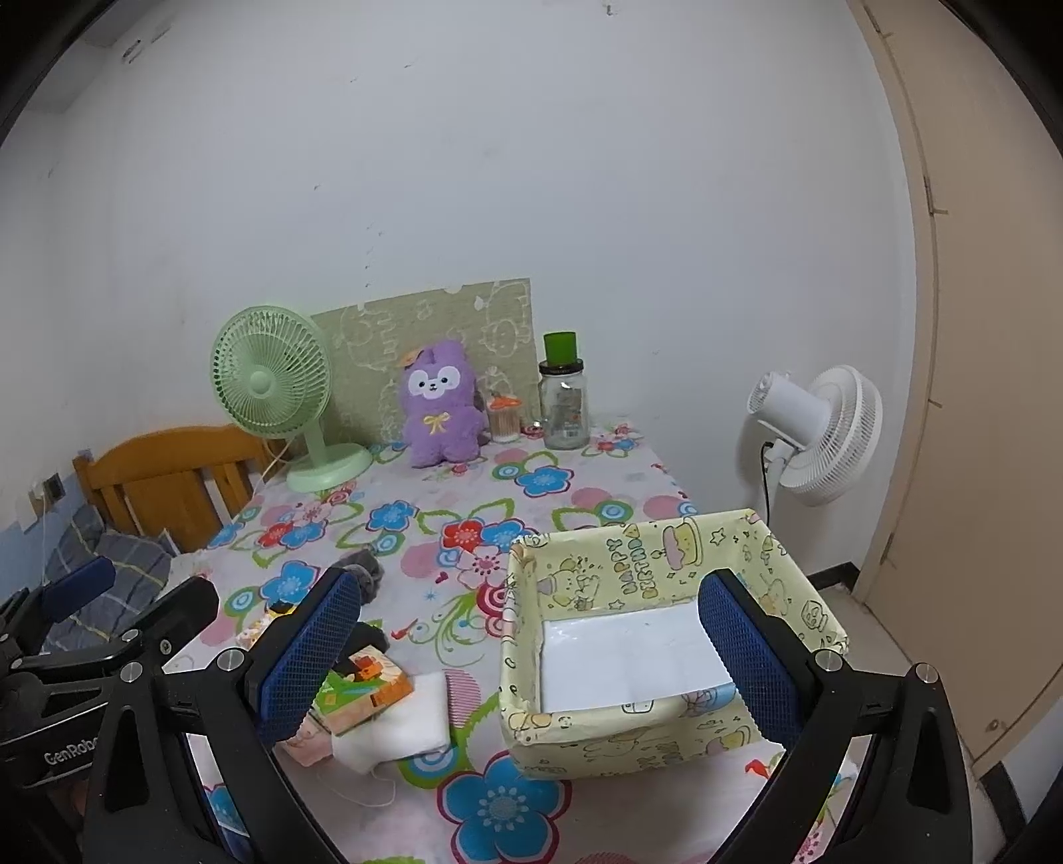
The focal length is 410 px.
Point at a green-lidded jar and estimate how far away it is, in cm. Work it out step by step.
Location: (563, 385)
Edges: (557, 332), (568, 449)
Size in pixels = √((568 - 557)² + (449 - 332)²) = 118 px
Physical size ≈ 19.1 cm
Distance = focal length × physical size / size in pixels = 410 × 19.1 / 118 = 66.4 cm
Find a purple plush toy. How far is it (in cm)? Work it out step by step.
Location: (444, 424)
Edges: (406, 414), (473, 396)
Size in pixels = √((473 - 406)² + (414 - 396)²) = 69 px
Physical size ≈ 12.0 cm
Distance = focal length × physical size / size in pixels = 410 × 12.0 / 69 = 71.3 cm
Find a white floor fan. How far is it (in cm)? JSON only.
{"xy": [828, 427], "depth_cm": 60.8}
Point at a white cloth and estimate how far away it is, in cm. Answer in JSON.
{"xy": [411, 727], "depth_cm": 22.7}
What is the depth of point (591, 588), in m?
0.31
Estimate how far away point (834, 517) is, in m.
0.98
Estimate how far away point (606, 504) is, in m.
0.51
